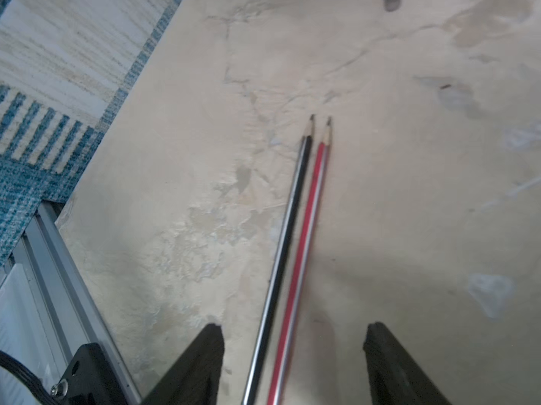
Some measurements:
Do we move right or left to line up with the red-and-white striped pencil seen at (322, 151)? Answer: In this image, the red-and-white striped pencil seen at (322, 151) sits on the gripper's right.
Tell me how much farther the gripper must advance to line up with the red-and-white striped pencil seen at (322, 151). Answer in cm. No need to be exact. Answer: In the gripper's forward direction, the gap from the tips to the red-and-white striped pencil seen at (322, 151) measures 9 centimeters.
